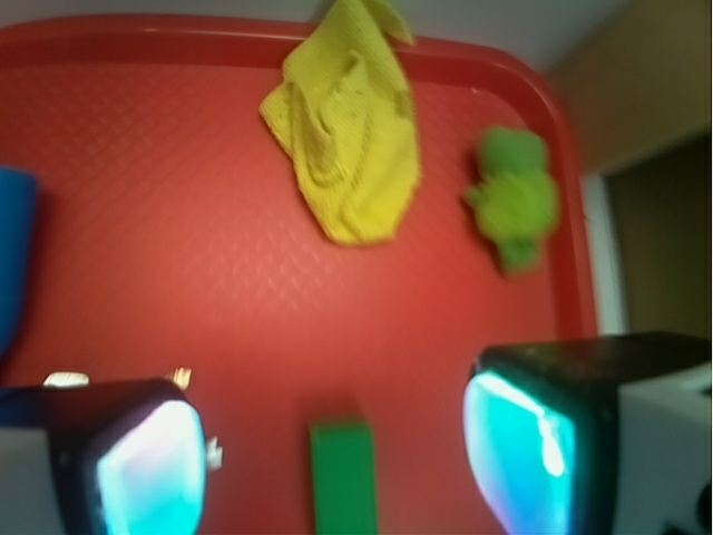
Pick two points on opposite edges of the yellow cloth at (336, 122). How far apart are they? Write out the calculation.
Physical span ≈ 7.7 cm
Endpoints: (269, 126), (414, 118)
Span in pixels = √((414 - 269)² + (126 - 118)²) = 145 px
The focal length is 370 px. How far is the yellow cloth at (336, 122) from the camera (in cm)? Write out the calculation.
Depth = focal length × physical span / span in pixels = 370 × 7.7 / 145 = 19.6 cm
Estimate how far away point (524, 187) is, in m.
0.185
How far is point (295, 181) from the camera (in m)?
0.192
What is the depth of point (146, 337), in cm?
17.2
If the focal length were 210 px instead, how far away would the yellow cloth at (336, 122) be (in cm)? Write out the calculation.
Depth = focal length × physical span / span in pixels = 210 × 7.7 / 145 = 11.2 cm
